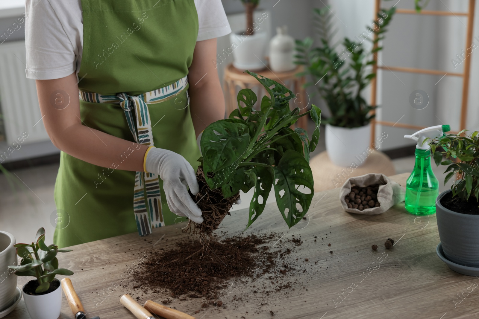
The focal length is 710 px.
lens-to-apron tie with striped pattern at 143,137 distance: 1.7m
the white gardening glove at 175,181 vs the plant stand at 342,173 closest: The white gardening glove
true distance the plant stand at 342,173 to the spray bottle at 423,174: 1.3m
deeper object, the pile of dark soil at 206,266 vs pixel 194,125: Pixel 194,125
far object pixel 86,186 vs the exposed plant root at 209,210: Pixel 86,186
